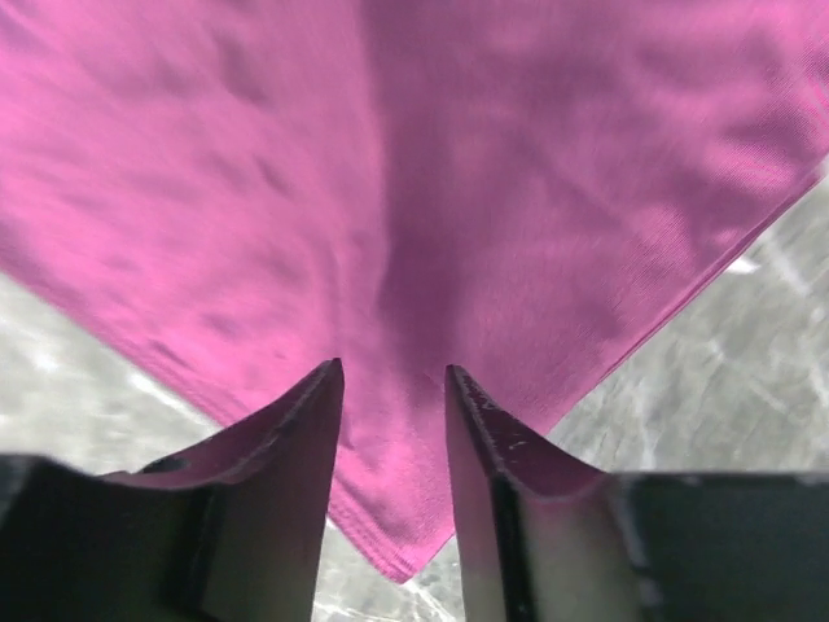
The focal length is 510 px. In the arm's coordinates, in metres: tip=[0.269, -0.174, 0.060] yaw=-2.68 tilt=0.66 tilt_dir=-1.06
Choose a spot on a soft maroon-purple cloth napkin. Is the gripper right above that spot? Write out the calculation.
Soft maroon-purple cloth napkin: pixel (254, 188)
Where the gripper would land: (403, 335)
Gap right in the image ≈ -0.052 m
Gap up in the image ≈ 0.054 m
Image right, in the arm's axes = (cos(yaw), sin(yaw)) = (cos(-2.68), sin(-2.68)) = (-0.895, -0.445)
Image up, in the arm's axes = (-sin(yaw), cos(yaw)) = (0.445, -0.895)
Move = gap right × image right + gap up × image up = -0.052 × (-0.895, -0.445) + 0.054 × (0.445, -0.895) = (0.071, -0.025) m
New position = tip + move = (0.269, -0.174) + (0.071, -0.025) = (0.340, -0.199) m
Length of the move = √(0.071² + (-0.025)²) = 0.075 m
Lined up (within 0.02 m)? 0.075 ≥ 0.02, so no
